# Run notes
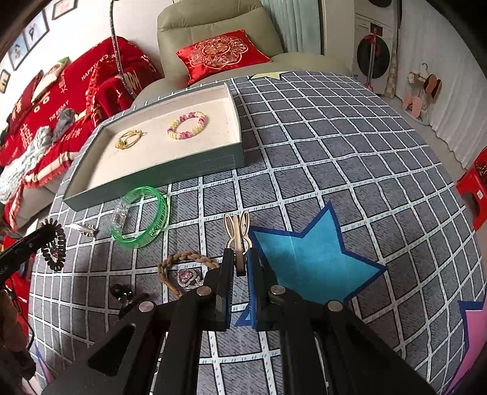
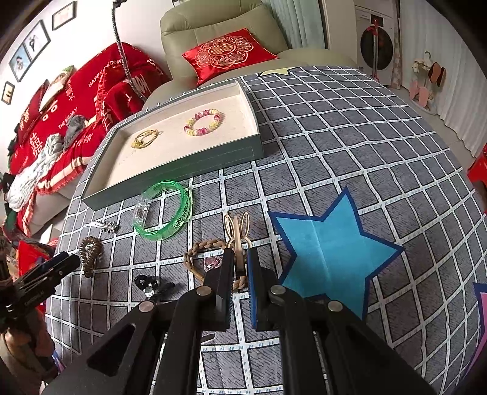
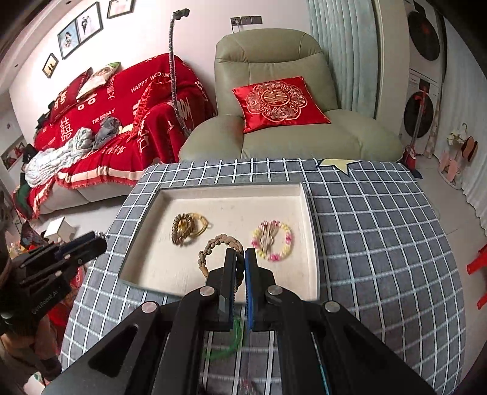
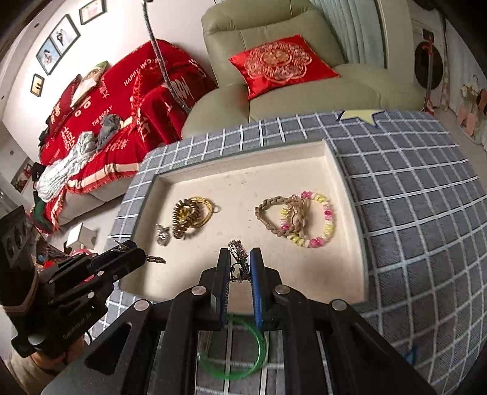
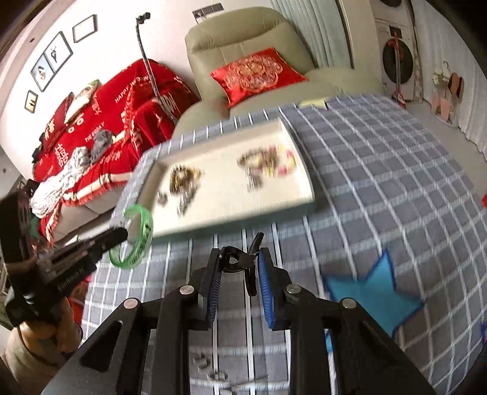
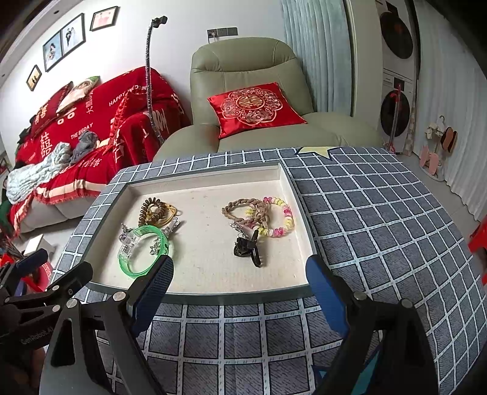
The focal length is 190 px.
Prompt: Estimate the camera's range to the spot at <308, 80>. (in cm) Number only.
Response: 103.1

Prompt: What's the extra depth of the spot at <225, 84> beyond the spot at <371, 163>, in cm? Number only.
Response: 63.1

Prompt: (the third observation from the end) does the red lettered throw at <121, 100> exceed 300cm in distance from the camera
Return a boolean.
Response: false

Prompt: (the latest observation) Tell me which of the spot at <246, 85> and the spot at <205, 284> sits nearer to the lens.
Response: spot at <205, 284>

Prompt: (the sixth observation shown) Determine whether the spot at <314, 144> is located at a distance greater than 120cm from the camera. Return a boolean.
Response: false

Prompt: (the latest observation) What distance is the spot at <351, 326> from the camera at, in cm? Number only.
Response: 4.9

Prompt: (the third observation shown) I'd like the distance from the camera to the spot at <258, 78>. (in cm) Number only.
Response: 92.1

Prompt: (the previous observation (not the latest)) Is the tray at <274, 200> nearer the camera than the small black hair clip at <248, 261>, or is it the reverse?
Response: small black hair clip

